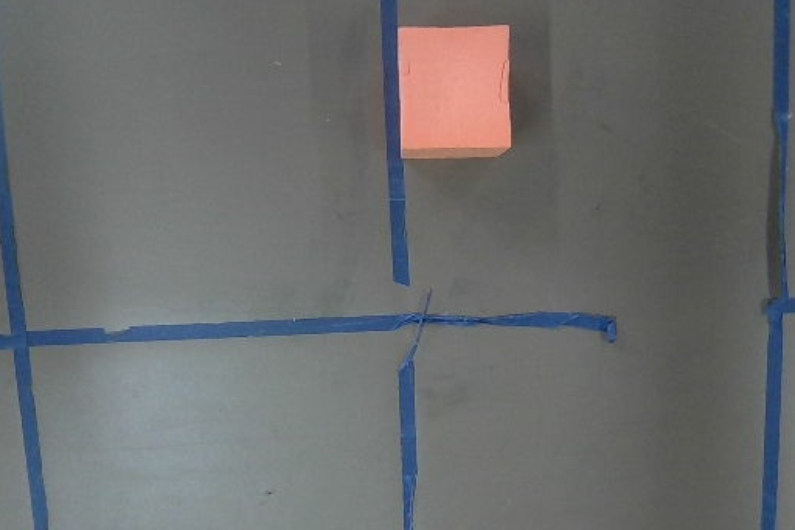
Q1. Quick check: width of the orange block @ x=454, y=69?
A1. approximately 5.7 centimeters

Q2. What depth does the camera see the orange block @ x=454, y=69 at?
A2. approximately 39.0 centimeters

